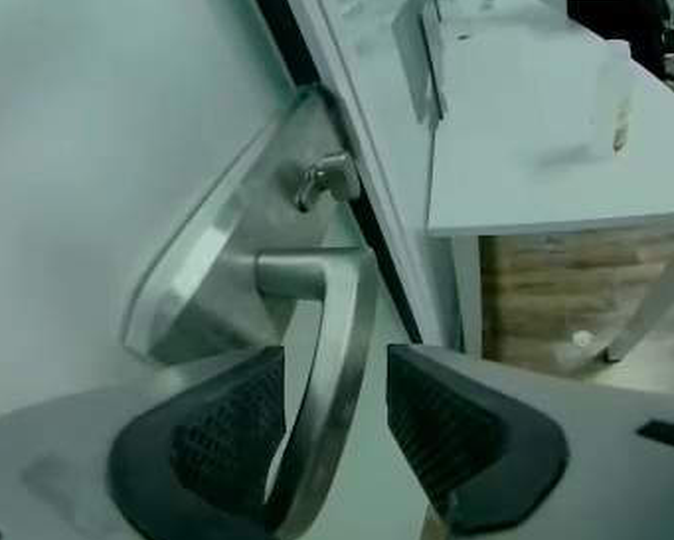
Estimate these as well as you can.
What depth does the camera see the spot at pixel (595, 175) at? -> 38.2 centimeters
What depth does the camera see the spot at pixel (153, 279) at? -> 11.4 centimeters
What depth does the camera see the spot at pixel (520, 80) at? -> 61.4 centimeters
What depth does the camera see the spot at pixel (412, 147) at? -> 43.4 centimeters
